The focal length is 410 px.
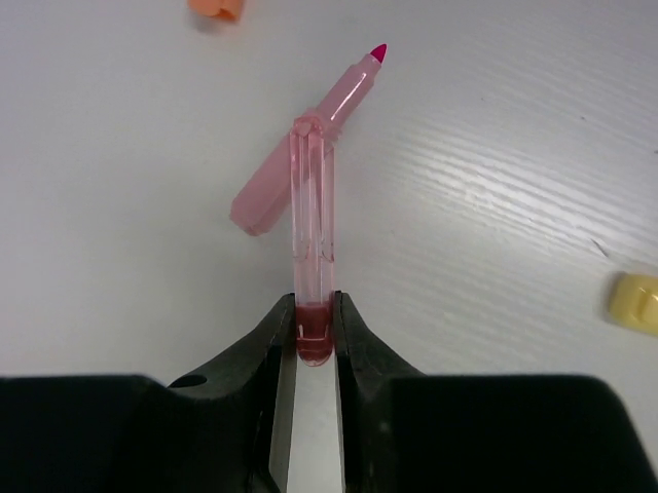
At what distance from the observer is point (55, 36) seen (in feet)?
0.63

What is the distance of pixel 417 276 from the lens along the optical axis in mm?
182

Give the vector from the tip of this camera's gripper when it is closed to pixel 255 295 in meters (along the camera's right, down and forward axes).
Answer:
(-0.030, 0.002, 0.040)

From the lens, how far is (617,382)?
0.581 ft

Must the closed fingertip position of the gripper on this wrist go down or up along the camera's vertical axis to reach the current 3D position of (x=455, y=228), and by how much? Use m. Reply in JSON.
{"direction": "up", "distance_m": 0.028}

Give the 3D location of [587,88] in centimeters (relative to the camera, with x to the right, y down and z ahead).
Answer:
(10.9, -6.8, 17.1)

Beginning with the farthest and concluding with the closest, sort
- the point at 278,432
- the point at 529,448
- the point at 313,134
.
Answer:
the point at 313,134 > the point at 278,432 > the point at 529,448

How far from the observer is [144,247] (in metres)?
0.19

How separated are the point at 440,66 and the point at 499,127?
0.121 ft

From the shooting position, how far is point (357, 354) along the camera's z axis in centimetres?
8.8

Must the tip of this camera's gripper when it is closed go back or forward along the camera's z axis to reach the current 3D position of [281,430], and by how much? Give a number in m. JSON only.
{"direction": "back", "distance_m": 0.056}

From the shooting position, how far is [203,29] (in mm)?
184

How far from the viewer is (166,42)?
0.19 m

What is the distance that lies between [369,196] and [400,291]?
0.146ft

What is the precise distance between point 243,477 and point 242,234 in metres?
0.13

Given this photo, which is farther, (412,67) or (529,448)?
(412,67)

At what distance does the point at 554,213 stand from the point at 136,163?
7.54 inches

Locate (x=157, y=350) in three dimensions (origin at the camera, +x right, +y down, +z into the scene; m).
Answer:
(-0.084, 0.049, 0.196)

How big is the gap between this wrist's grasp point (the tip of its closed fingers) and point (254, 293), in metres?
0.05

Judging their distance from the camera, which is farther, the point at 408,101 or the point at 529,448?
the point at 408,101

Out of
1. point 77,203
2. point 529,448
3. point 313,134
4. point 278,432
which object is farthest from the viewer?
point 77,203

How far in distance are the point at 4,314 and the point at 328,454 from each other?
0.575 ft

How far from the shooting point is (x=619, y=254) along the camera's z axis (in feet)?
0.57

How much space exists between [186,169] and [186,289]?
0.06 meters

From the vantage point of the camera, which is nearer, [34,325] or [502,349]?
[502,349]

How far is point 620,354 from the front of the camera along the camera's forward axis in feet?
0.58

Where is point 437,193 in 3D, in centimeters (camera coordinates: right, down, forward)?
(4.7, -2.5, 17.9)
